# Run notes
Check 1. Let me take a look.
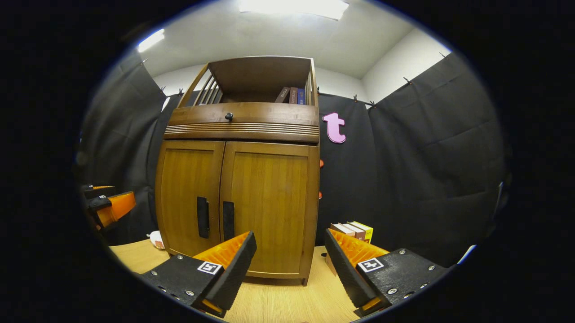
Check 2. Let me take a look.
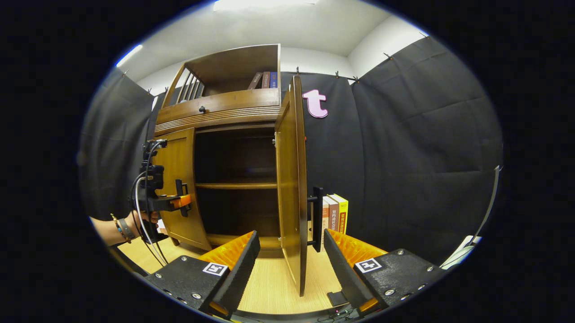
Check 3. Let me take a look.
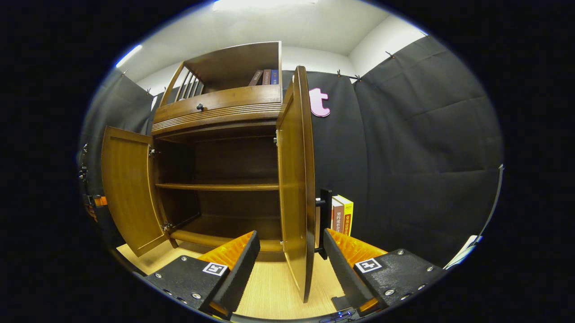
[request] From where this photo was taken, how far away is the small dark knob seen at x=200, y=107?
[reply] About 409 millimetres.
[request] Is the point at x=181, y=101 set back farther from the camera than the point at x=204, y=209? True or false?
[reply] False.
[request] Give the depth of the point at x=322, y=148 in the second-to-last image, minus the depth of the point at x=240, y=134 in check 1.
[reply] 617 millimetres.
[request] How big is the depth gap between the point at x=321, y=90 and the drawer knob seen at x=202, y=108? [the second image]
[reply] About 643 millimetres.
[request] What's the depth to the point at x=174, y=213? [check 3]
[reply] About 546 millimetres.
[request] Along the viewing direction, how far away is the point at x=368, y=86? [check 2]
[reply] About 937 millimetres.
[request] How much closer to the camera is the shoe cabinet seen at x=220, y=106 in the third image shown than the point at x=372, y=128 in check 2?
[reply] 533 millimetres.
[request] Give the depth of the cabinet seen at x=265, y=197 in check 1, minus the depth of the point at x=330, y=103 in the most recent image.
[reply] -636 millimetres.
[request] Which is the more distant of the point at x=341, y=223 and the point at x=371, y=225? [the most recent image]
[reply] The point at x=371, y=225.
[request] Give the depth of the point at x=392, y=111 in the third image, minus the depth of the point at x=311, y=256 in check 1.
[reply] 378 millimetres.
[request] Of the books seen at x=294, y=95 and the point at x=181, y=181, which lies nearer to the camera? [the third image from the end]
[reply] The point at x=181, y=181.
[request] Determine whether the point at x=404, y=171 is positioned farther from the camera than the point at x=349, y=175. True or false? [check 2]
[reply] False.
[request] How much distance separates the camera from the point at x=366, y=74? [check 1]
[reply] About 1739 millimetres.
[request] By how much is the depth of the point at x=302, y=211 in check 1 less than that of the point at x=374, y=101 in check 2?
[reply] 511 millimetres.
